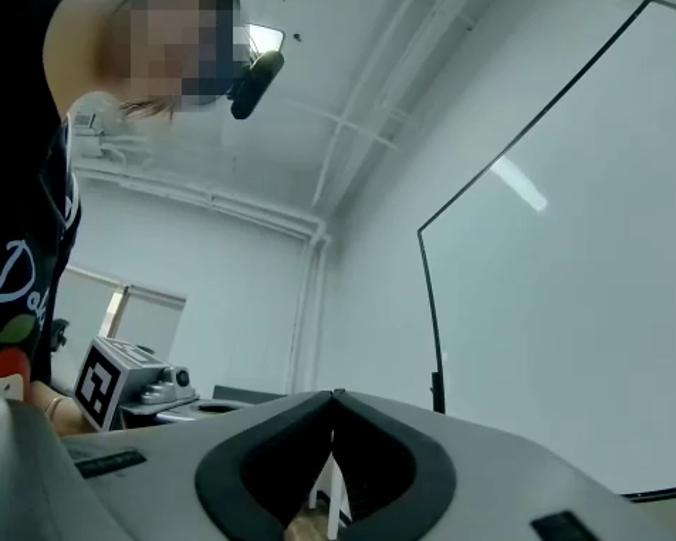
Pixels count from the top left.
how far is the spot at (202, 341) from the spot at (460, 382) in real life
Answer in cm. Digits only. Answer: 189.1
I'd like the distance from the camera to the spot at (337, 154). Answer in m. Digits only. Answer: 2.291
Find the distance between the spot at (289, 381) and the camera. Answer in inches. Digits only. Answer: 66.6
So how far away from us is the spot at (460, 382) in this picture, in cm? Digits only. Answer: 47.9
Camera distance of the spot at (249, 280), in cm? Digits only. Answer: 203.0
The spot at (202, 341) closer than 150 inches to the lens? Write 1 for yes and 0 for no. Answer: 1
